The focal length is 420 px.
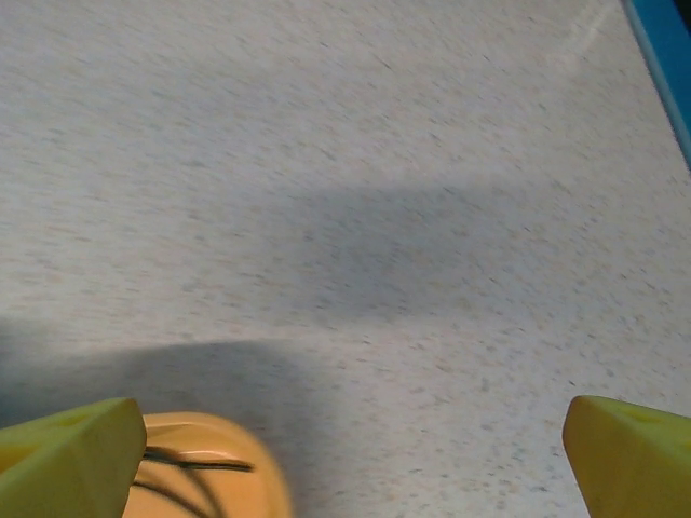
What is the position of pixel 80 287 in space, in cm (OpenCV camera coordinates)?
(-17.3, 1.6, 27.2)

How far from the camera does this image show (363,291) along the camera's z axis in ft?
0.935

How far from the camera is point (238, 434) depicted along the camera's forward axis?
18.7 centimetres

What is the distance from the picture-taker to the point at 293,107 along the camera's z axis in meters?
0.337

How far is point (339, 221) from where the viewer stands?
30.3 centimetres

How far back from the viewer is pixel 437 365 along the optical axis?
0.271 metres

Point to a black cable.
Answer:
[200, 465]

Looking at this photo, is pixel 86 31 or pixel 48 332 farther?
pixel 86 31

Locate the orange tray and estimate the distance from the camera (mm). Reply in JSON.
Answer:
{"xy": [220, 452], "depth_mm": 235}

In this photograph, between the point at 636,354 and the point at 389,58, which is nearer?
the point at 636,354

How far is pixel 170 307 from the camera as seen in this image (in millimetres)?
272

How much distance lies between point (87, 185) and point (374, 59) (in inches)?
9.77

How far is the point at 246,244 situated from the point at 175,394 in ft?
0.346

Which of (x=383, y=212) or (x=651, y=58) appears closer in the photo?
(x=383, y=212)

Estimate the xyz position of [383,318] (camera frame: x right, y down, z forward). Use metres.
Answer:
(0.024, 0.037, 0.279)

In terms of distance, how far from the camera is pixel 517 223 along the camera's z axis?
313mm

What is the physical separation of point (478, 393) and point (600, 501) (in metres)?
0.190

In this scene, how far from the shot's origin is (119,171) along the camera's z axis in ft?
1.000

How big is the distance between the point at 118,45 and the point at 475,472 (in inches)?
16.39
